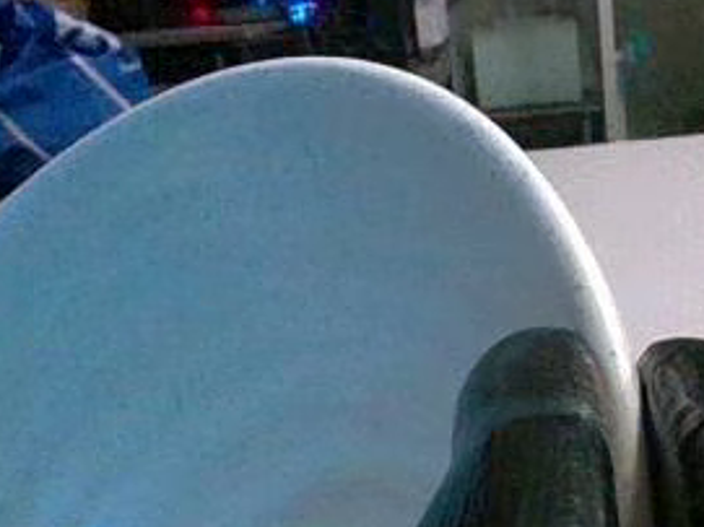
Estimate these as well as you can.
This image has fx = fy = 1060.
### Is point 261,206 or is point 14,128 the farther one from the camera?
Point 14,128.

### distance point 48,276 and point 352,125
Approx. 57 mm.

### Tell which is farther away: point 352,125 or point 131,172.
Point 131,172.

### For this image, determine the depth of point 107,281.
Approx. 165 mm.

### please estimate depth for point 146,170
Approx. 158 mm.

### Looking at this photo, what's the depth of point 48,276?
Approx. 166 mm.

